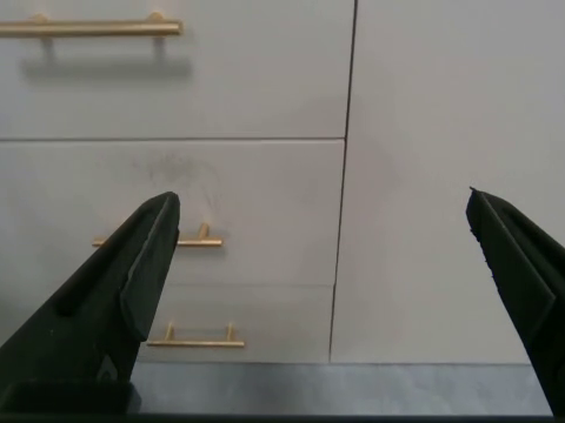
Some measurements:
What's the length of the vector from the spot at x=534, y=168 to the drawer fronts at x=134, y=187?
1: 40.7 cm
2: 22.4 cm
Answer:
1
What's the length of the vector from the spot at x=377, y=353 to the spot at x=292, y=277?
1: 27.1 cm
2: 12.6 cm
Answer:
1
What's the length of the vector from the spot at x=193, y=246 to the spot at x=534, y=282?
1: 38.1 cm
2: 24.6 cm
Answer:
1
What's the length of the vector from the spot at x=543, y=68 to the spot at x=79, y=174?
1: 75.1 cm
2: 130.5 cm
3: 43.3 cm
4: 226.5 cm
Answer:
3
